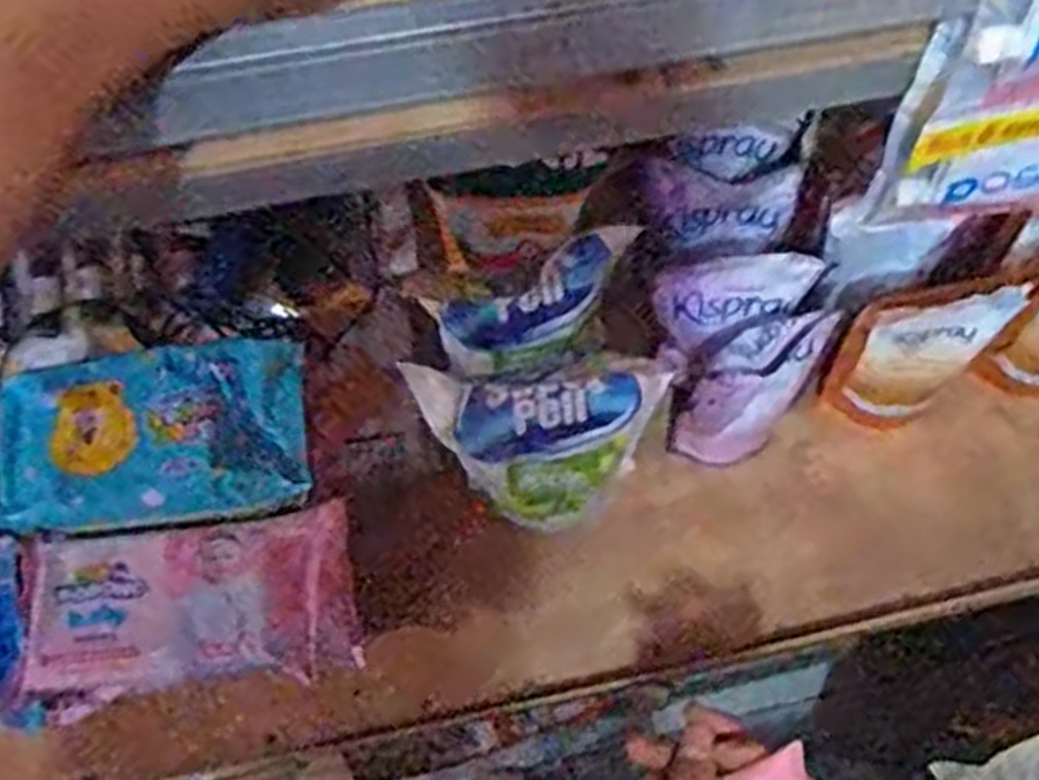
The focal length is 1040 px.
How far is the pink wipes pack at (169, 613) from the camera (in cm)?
66.7
